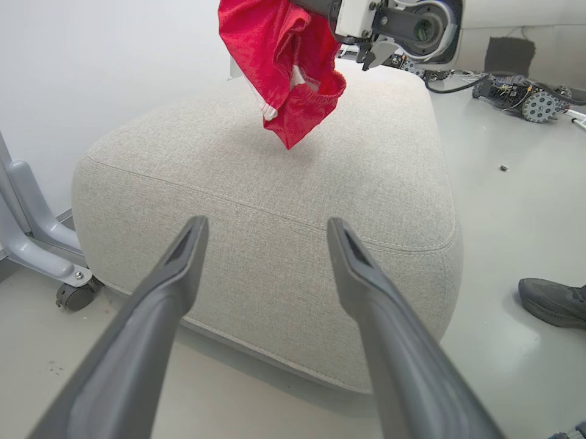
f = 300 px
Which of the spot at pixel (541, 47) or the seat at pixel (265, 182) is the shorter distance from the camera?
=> The spot at pixel (541, 47)
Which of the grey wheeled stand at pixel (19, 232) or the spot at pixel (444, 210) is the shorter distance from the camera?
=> The spot at pixel (444, 210)
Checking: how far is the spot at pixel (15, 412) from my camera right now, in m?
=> 0.394 m
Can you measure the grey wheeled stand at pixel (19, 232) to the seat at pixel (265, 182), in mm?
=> 558 mm
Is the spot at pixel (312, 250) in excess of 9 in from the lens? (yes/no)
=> Yes
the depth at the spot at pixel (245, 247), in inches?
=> 13.4 in
